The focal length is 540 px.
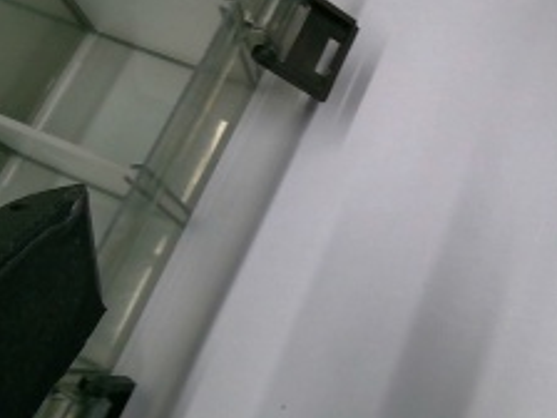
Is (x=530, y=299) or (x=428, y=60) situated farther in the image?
(x=428, y=60)

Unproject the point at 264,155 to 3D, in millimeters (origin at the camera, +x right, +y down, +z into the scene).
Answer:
(-4, -17, 167)

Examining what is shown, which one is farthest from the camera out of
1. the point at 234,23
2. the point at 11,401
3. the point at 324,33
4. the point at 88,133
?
the point at 88,133

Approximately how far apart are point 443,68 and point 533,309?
0.078 meters

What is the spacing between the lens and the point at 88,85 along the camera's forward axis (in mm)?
182

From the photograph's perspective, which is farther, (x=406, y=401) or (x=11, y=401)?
(x=406, y=401)

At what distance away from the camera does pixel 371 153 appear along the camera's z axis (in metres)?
0.162

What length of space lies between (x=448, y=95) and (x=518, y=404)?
91mm

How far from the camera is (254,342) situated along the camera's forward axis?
5.95 inches

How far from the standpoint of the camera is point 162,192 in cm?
13.7

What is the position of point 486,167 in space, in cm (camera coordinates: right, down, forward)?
(6.2, -1.2, 15.6)

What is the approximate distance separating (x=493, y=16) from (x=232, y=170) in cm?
9.9

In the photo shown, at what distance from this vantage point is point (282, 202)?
0.530ft

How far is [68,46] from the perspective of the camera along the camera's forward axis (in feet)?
0.592

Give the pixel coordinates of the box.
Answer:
(21, 115)

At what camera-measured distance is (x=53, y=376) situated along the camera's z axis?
7.7 cm

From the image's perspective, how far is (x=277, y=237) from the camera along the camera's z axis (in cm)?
15.9

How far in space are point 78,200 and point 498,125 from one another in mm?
126
